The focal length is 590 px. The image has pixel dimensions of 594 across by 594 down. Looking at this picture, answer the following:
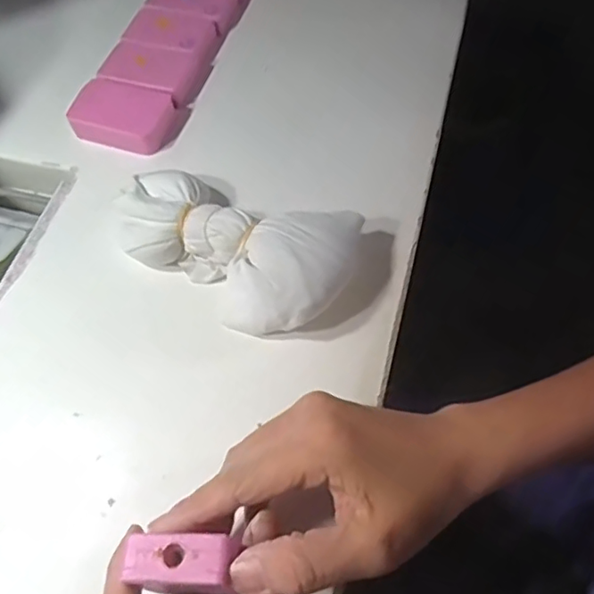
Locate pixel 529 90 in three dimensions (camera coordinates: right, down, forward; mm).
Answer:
(511, -454, 1300)

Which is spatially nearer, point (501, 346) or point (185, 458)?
point (185, 458)

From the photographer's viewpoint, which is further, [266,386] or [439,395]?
[439,395]

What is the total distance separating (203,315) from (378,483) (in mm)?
176

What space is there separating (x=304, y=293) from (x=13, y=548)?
0.206m

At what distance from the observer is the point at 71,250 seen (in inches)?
15.41

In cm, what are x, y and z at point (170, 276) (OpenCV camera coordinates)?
(-8.3, -1.3, 38.7)

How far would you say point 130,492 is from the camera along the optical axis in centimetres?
32.3

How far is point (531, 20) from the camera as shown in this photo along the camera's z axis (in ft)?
3.897

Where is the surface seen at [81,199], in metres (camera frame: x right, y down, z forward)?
(-0.156, -0.071, 0.427)

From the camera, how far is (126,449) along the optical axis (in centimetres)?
33.9

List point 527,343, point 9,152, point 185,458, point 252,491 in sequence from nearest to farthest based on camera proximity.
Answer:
point 252,491, point 185,458, point 9,152, point 527,343

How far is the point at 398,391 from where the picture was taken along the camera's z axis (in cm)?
143.1

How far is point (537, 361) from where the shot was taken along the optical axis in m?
1.308

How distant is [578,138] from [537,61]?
18.6 cm

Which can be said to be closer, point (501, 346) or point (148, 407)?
point (148, 407)

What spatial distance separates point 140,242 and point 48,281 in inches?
2.59

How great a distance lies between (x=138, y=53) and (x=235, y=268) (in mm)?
240

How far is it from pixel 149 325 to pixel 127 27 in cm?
27.8

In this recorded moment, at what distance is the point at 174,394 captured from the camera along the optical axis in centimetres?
35.6

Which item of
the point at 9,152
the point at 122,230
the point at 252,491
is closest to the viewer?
the point at 252,491

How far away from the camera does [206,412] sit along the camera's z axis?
348 mm

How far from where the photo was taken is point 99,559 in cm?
30.9
